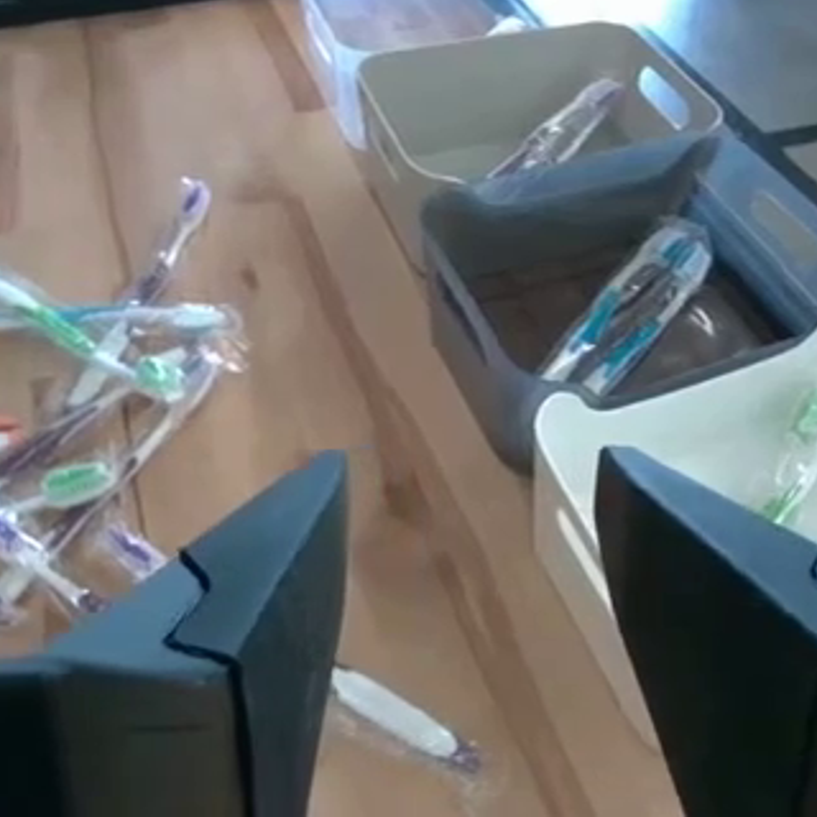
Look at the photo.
<question>Lateral shift needed to align the end effector with the grey bin at [527, 254] (millimeters)?</question>
<answer>56 millimeters to the right, roughly.</answer>
<question>What advance is still needed to bring the fingertips level with the grey bin at [527, 254] (millimeters)?</question>
<answer>374 millimeters along the approach axis.</answer>
